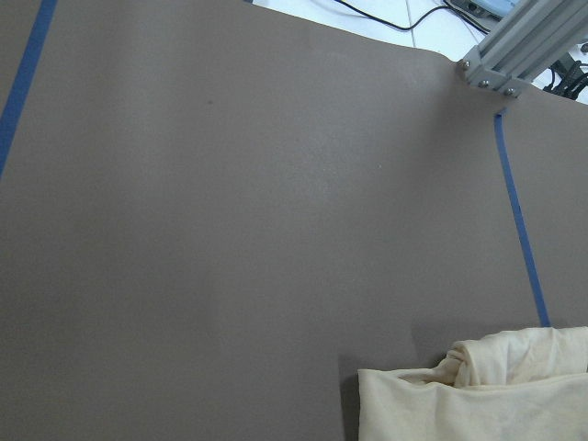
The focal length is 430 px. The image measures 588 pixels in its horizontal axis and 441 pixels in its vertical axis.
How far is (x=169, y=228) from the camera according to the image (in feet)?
0.88

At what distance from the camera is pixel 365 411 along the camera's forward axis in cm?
26.0

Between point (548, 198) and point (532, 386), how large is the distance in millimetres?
183

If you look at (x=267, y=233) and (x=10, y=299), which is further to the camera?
(x=267, y=233)

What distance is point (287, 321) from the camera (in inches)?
10.63

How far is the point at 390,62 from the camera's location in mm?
403

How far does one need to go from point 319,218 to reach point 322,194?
0.02 meters

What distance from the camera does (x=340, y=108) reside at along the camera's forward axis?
359 millimetres

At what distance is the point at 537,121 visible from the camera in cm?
44.8

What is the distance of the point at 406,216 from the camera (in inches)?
13.28

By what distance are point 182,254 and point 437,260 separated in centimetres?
19.2

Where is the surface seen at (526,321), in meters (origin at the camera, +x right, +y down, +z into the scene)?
(0.183, 0.077, 0.336)

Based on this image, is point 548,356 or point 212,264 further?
point 548,356

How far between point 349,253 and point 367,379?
86 millimetres

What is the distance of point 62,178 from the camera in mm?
257

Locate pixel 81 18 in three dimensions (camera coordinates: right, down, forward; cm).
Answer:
(-15.3, -14.7, 30.6)

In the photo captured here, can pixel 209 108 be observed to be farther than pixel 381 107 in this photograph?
No

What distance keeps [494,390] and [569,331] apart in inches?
4.11

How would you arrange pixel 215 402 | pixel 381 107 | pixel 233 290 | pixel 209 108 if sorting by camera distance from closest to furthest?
pixel 215 402 → pixel 233 290 → pixel 209 108 → pixel 381 107

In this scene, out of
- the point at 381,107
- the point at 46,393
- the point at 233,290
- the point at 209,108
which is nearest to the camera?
the point at 46,393

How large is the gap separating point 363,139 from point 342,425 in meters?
0.22

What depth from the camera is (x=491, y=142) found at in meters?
0.41

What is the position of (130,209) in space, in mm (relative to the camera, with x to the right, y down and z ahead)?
(-101, -8, 264)
